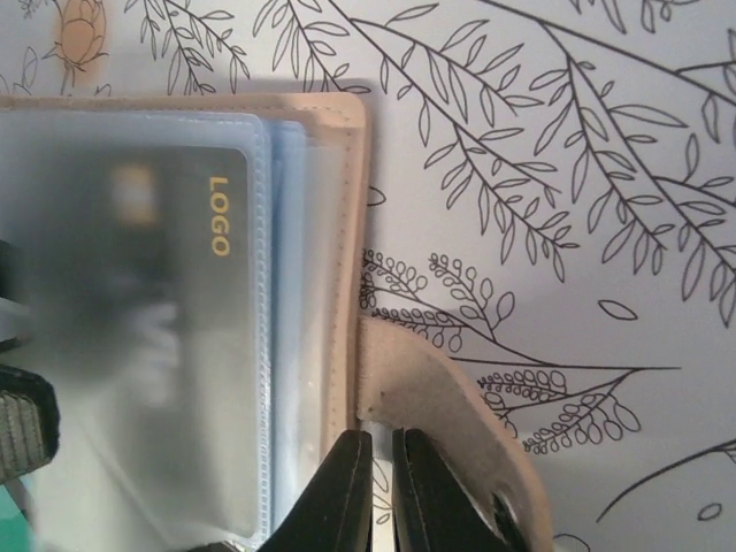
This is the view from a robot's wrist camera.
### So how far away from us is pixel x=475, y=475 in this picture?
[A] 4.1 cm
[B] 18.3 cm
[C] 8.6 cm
[C] 8.6 cm

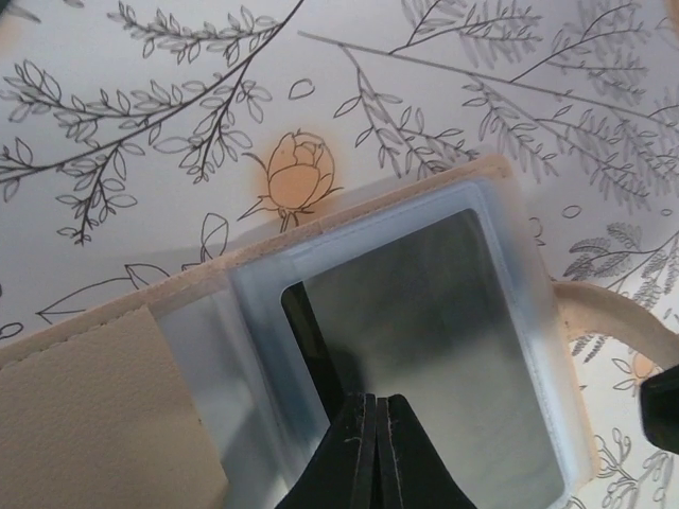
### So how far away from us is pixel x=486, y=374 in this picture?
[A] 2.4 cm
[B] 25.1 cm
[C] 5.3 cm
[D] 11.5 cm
[D] 11.5 cm

